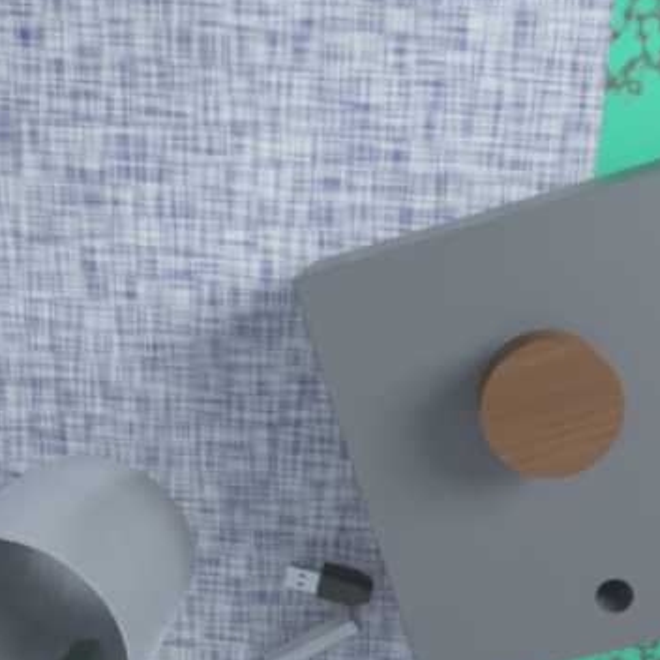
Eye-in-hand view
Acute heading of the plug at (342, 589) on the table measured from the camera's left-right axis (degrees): 13
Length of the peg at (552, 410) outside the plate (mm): 16
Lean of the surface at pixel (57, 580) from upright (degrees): 90
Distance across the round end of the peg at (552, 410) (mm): 38
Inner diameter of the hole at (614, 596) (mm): 12
